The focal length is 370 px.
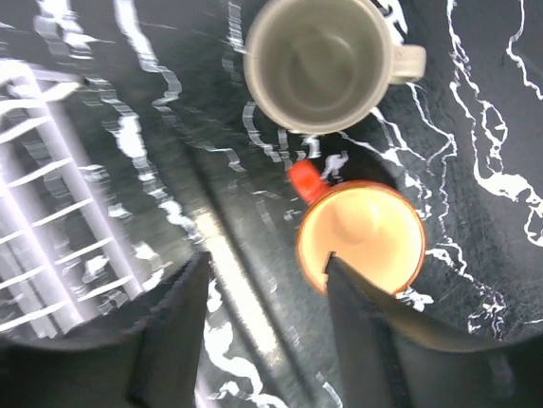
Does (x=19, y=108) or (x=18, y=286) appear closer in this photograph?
(x=19, y=108)

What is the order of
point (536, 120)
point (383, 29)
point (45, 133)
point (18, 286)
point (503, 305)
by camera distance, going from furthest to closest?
point (18, 286), point (45, 133), point (503, 305), point (536, 120), point (383, 29)

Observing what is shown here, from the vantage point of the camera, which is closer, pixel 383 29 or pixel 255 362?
pixel 383 29

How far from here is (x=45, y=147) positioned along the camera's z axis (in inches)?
10.25

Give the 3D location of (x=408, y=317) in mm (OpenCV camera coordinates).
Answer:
(31, 26, 84)

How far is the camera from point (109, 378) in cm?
5.8

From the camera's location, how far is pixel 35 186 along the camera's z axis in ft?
0.879

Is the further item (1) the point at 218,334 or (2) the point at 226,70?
(1) the point at 218,334

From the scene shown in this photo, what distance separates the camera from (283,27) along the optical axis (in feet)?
0.638

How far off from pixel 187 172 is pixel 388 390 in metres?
0.204

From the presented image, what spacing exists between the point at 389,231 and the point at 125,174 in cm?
17.7

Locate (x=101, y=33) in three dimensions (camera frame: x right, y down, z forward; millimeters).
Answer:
(-108, -109, 239)

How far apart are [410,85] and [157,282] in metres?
0.214

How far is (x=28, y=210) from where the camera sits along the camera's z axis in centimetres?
27.3

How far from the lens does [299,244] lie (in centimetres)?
19.3

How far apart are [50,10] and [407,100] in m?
0.232

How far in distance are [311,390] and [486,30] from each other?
0.260 meters

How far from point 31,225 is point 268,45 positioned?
22.1cm

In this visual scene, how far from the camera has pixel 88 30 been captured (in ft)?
0.785

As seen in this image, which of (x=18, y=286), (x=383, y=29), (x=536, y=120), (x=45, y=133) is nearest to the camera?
(x=383, y=29)

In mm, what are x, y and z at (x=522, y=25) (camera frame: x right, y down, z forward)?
(137, -98, 205)

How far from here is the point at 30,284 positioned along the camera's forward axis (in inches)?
11.30

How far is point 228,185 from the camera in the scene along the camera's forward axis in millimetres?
247
